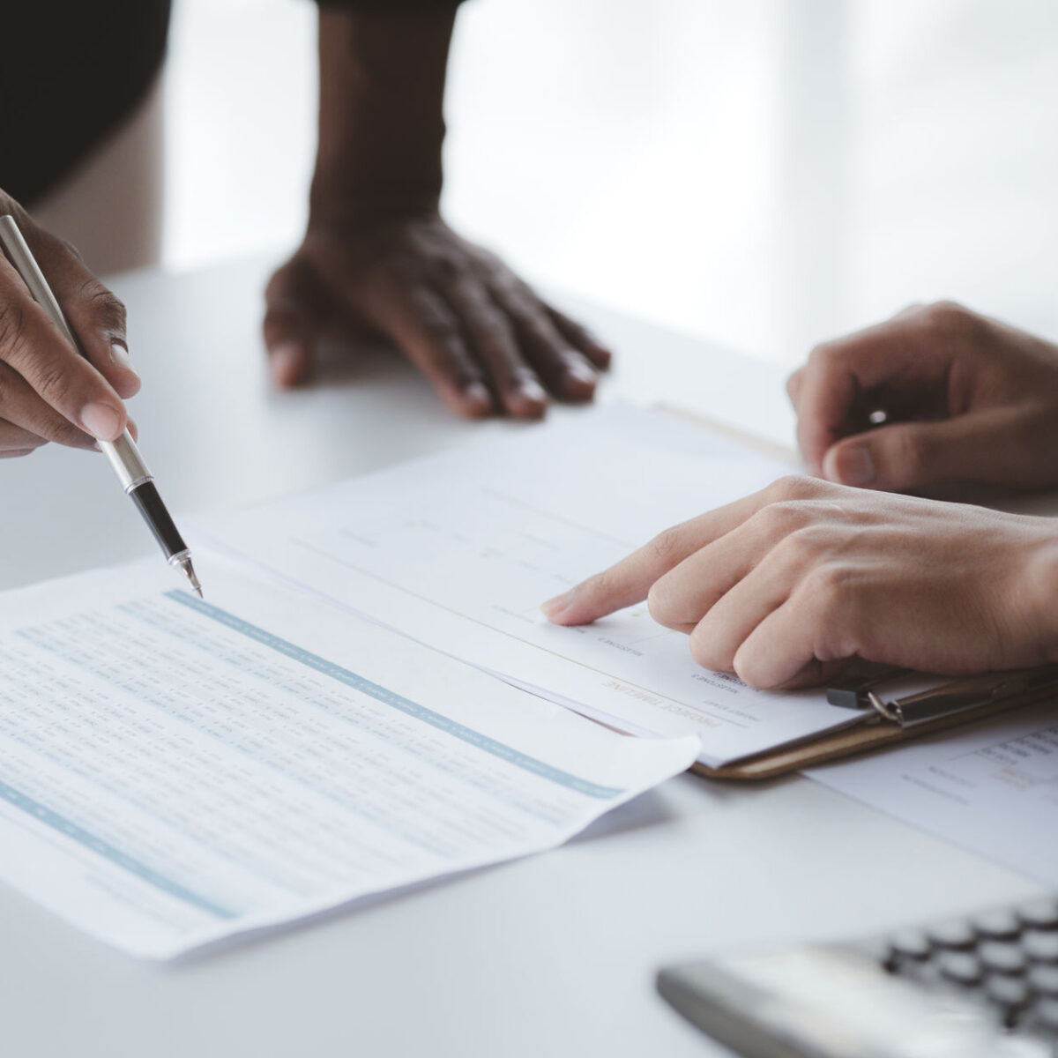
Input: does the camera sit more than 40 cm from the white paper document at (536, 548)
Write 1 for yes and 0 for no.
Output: 1
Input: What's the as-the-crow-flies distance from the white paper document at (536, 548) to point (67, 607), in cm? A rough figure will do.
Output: 16 cm
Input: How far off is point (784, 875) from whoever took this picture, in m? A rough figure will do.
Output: 0.59 m
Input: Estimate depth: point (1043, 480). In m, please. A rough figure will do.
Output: 0.81 m
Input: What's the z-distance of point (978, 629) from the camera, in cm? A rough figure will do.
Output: 65 cm
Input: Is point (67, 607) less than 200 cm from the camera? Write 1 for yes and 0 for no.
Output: 1
